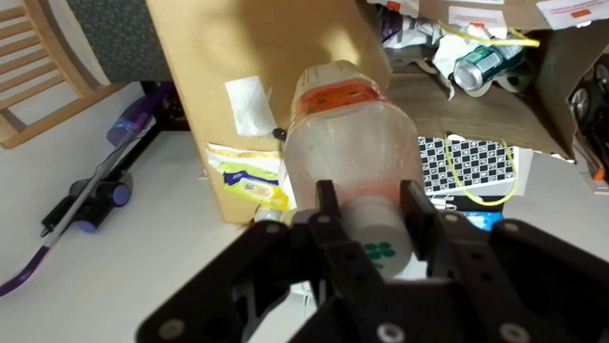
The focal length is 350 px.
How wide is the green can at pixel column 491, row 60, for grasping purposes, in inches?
2.2

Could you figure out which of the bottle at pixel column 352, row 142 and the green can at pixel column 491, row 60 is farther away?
green can

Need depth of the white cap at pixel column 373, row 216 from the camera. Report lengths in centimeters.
14.8

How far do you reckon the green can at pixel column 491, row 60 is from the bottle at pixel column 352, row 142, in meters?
0.479

